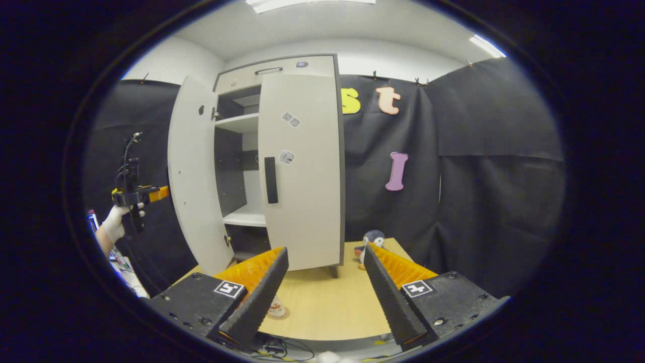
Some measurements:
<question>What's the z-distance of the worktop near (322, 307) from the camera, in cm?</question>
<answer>49</answer>
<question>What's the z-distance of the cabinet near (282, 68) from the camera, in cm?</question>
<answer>45</answer>
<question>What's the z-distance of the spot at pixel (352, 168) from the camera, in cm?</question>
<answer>106</answer>
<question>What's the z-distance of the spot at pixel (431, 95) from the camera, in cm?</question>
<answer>86</answer>
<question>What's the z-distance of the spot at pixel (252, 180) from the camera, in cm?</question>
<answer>81</answer>
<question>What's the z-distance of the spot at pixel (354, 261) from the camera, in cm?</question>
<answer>85</answer>
